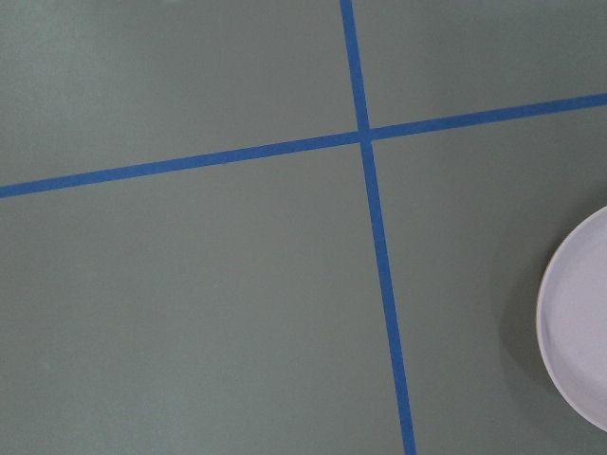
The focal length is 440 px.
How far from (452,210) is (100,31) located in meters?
0.34

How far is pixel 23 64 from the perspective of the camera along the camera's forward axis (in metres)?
0.38

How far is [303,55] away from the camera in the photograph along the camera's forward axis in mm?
376

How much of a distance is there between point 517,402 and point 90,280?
38.3 cm

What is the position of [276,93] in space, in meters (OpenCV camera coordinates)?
(-0.023, -0.117, 0.377)

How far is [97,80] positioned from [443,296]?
0.35m

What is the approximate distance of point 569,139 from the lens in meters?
0.37

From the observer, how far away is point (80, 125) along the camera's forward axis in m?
0.38

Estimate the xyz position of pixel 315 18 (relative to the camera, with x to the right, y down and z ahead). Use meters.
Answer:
(0.010, -0.180, 0.375)

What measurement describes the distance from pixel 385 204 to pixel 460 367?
0.504 ft

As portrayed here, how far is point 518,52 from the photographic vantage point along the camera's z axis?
37.1cm

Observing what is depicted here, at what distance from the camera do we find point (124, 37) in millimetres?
380

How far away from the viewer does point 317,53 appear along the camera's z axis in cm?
37.5

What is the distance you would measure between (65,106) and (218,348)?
9.79 inches

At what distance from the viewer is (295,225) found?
0.38 m

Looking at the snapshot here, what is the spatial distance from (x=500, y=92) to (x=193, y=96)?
10.29 inches

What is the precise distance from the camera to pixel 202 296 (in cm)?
38.2

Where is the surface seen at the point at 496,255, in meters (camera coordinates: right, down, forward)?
(0.164, 0.022, 0.374)
